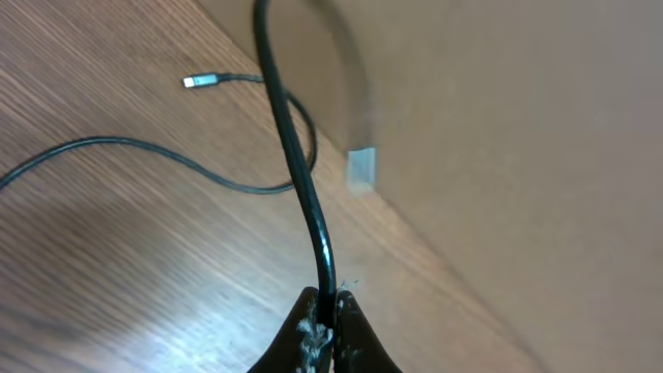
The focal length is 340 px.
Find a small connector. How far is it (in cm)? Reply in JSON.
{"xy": [199, 81], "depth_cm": 30.0}
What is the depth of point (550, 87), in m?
0.22
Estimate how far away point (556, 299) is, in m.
0.36
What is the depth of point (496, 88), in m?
0.23
